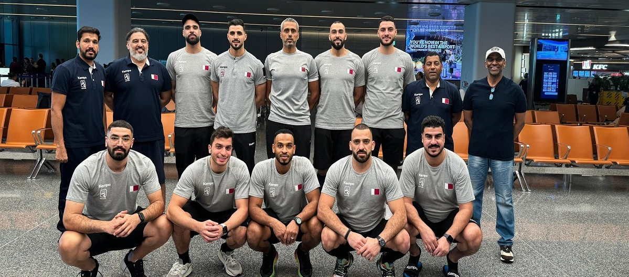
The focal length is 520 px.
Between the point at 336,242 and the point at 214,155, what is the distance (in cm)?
105

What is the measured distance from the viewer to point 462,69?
42.8 feet

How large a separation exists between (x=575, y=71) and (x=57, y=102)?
52700 mm

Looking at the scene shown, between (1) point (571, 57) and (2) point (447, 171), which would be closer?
(2) point (447, 171)

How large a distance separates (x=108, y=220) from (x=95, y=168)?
385 mm

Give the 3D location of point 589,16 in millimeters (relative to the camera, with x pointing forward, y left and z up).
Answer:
(15398, -8188, 3649)

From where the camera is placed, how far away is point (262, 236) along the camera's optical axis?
143 inches

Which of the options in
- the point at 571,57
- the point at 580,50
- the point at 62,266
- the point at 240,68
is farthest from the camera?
the point at 571,57

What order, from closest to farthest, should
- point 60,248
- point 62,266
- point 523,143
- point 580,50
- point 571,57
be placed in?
point 60,248 < point 62,266 < point 523,143 < point 580,50 < point 571,57

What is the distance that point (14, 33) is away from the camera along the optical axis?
90.1 feet

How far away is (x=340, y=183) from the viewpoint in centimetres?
371

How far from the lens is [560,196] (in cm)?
657

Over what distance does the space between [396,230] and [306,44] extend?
71.9ft

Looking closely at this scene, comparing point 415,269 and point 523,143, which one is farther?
point 523,143

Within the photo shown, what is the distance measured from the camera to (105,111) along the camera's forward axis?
4496mm

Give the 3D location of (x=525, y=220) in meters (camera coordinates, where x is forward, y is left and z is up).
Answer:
(5.40, -2.20, -0.85)

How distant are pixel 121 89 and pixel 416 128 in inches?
101

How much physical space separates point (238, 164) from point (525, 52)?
31.9 metres

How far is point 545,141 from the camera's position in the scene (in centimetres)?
728

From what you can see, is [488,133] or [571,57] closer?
[488,133]

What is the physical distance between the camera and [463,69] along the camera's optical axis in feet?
42.5

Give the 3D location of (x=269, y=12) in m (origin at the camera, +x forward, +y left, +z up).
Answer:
(17.28, 1.49, 4.22)

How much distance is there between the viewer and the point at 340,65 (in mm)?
4633
